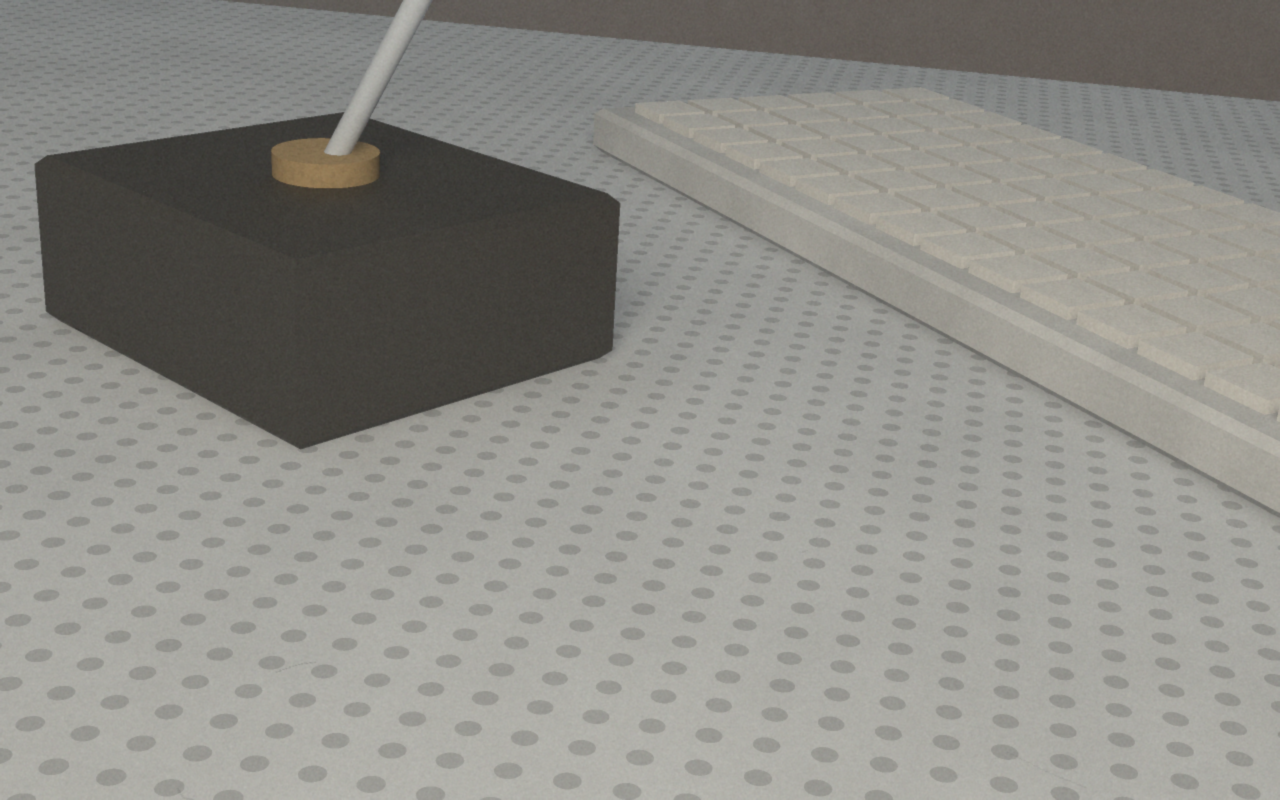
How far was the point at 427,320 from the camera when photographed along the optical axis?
0.331m

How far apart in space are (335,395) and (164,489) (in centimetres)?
3.7

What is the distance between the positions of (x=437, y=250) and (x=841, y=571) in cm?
10.1

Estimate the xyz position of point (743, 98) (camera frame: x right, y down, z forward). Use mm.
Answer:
(34, -98, 555)

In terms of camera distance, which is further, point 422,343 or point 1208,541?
point 422,343

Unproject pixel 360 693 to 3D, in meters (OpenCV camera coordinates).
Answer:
(-0.040, 0.042, 0.244)

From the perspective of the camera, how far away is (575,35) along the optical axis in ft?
2.423

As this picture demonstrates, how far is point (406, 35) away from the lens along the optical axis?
1.134 feet

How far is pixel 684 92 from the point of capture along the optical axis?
64.1 centimetres

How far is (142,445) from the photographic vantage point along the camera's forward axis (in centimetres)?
31.8

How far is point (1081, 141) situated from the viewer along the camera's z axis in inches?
23.69

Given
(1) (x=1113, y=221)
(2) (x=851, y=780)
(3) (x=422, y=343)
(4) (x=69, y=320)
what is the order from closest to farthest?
(2) (x=851, y=780) < (3) (x=422, y=343) < (4) (x=69, y=320) < (1) (x=1113, y=221)

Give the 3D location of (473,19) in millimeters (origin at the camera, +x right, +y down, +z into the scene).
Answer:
(-323, -739, 3317)

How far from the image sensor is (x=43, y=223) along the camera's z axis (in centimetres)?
36.7

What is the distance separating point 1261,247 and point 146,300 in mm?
267

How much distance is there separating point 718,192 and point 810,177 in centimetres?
2.8

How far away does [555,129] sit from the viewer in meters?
0.573

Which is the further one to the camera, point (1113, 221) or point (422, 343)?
point (1113, 221)

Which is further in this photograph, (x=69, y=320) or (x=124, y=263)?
(x=69, y=320)

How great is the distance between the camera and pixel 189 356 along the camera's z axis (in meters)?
0.337

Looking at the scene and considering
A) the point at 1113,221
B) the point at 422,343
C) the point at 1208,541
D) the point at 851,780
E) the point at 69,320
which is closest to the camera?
the point at 851,780

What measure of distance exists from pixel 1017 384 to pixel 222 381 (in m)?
0.169

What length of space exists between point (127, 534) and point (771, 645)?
0.109m
